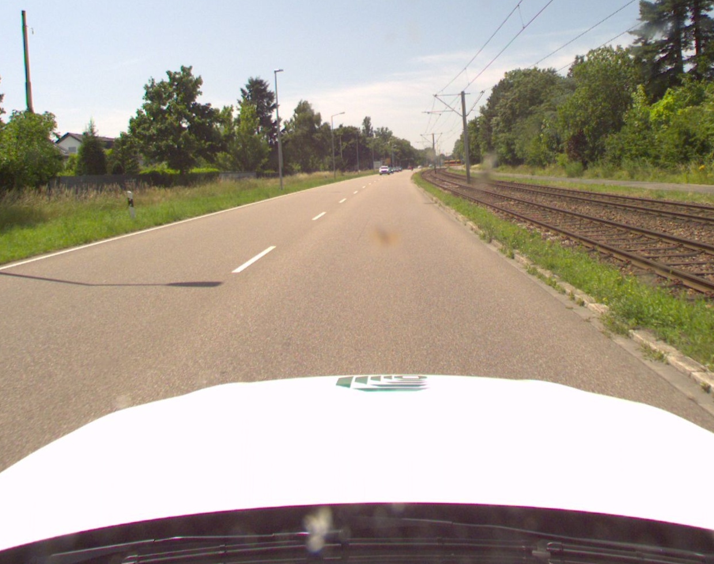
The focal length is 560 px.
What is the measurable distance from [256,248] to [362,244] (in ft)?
7.10

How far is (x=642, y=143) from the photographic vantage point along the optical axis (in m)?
34.8

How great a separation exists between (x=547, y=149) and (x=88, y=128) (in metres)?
44.9

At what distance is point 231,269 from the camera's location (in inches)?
353

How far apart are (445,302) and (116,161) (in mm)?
49976

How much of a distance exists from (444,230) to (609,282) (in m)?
7.81

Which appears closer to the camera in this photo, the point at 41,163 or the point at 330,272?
the point at 330,272

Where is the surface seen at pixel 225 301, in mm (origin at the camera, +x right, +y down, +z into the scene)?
(-1544, 197, 6851)

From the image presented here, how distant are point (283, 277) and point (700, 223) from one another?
983 centimetres

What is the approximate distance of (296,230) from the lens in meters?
14.7

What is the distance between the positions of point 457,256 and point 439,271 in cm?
155

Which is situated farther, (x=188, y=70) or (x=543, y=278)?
(x=188, y=70)

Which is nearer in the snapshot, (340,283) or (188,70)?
(340,283)

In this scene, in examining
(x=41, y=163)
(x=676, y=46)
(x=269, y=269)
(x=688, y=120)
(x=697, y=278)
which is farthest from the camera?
(x=676, y=46)

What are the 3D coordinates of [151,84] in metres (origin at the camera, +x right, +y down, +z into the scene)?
(-15.60, -14.69, 40.87)

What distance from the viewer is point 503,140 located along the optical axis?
75.4 m

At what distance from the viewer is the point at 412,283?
758 centimetres

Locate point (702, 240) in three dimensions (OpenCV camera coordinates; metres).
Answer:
(6.39, -0.76, 10.21)

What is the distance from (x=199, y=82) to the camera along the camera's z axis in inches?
1666

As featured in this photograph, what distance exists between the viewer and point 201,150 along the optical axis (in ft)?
142

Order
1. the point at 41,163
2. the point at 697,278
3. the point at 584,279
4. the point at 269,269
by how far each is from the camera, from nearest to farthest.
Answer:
the point at 584,279
the point at 697,278
the point at 269,269
the point at 41,163

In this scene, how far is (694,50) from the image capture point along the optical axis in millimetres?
40125

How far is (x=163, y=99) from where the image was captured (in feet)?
139
